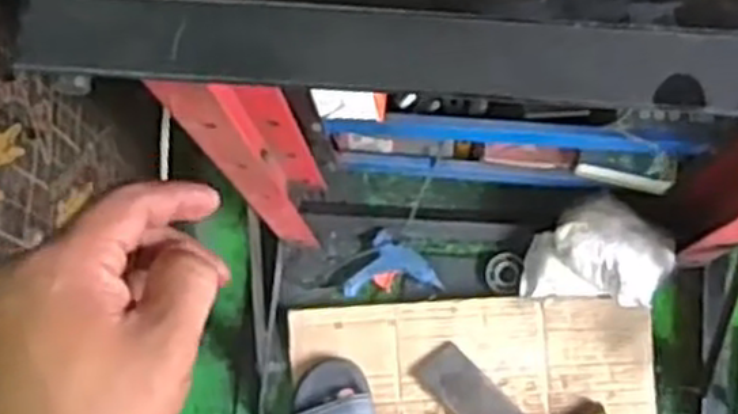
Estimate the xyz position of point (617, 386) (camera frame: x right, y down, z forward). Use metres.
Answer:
(0.346, 0.250, 1.402)

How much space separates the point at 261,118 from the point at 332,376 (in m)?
0.45

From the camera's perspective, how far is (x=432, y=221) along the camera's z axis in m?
1.47

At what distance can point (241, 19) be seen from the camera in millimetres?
534

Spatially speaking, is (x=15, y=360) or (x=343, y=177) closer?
(x=15, y=360)

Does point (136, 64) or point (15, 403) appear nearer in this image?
point (15, 403)

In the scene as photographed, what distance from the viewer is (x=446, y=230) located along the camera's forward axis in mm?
1472

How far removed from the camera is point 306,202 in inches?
57.86

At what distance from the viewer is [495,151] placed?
139.4 centimetres

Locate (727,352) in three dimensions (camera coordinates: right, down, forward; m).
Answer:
(0.499, 0.202, 1.389)

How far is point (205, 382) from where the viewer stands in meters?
1.47

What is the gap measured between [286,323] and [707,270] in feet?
1.98

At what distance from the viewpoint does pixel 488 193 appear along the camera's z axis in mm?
1447

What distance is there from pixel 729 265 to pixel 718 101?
0.93 m

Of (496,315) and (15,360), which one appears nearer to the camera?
(15,360)

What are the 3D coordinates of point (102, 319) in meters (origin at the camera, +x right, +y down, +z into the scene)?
(-0.096, 0.041, 0.376)

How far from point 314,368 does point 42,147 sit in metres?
0.68

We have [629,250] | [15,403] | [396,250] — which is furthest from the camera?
[396,250]

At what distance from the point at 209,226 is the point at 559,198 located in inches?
19.58

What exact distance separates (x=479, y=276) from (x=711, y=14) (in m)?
1.07

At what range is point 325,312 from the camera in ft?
4.76

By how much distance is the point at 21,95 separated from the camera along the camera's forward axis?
81.4 cm

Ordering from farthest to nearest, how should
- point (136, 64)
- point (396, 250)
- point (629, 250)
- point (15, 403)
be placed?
point (396, 250)
point (629, 250)
point (136, 64)
point (15, 403)
